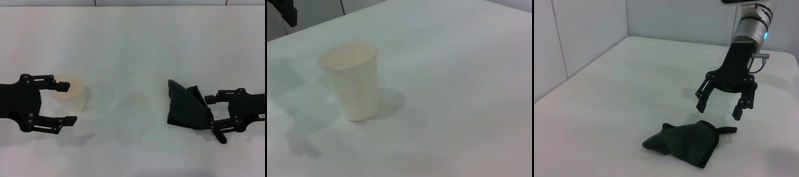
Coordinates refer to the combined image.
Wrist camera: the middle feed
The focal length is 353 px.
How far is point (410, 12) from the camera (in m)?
0.734
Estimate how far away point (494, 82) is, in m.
0.450
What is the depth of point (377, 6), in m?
0.815
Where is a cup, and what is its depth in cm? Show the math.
Pixel: (352, 88)
Opposite edges: (341, 44), (376, 113)
Apparent span = sqrt((376 - 341)**2 + (113 - 44)**2) = 77 px
Real span ~ 9.7 cm
Distance = focal length * real span / apparent span = 353 * 9.7 / 77 = 44.5 cm
